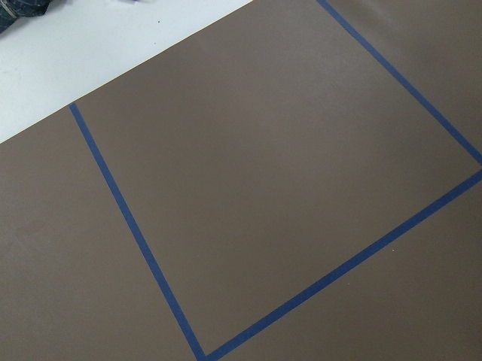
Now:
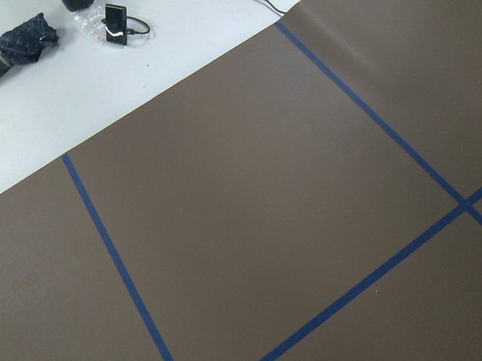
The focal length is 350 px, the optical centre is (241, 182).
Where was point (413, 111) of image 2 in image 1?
[438, 72]
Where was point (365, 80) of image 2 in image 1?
[389, 38]
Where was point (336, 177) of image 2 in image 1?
[355, 135]
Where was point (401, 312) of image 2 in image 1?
[417, 271]
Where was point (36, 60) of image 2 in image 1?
[43, 13]
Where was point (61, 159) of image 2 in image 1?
[68, 108]
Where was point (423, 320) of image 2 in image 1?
[440, 280]
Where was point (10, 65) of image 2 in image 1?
[15, 16]
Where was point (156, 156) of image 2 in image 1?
[168, 108]
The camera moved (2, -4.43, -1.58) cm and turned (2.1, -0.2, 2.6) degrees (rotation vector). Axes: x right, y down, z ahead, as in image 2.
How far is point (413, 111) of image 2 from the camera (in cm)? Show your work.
Same point in image 1: (438, 72)
Lens distortion: small
Corrected for the turn = (438, 72) rotated by (-2.1, 0.2, -2.6) degrees = (433, 77)
Parallax in y = 77 − 111 = -34 px
Pixels from centre = 77 − 182 = -105 px
Depth = (focal length × move down − pixels from centre × move ahead) ÷ parallax = (350 × (-4.43) − (-105) × (-1.58)) ÷ (-34) = (-1550.5 − 165.9) ÷ (-34) = -1716.4 ÷ (-34) = 50.5 cm
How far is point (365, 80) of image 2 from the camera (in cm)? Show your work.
Same point in image 1: (389, 38)
Lens distortion: small
Corrected for the turn = (389, 38) rotated by (-2.1, 0.2, -2.6) degrees = (382, 46)
Parallax in y = 46 − 80 = -34 px
Pixels from centre = 46 − 182 = -136 px
Depth = (focal length × move down − pixels from centre × move ahead) ÷ parallax = (350 × (-4.43) − (-136) × (-1.58)) ÷ (-34) = (-1550.5 − 214.88) ÷ (-34) = -1765.38 ÷ (-34) = 51.9 cm
